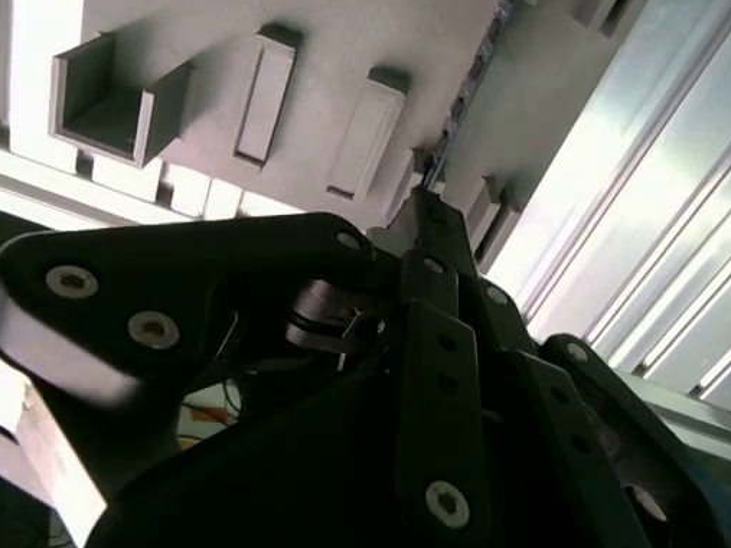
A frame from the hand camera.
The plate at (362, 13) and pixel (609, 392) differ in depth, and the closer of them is pixel (609, 392).
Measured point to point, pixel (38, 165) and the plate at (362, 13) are 17.7cm apart.
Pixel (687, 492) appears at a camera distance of 9.5cm.
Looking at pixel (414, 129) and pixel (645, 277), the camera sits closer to pixel (414, 129).
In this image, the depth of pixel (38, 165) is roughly 28.3cm.
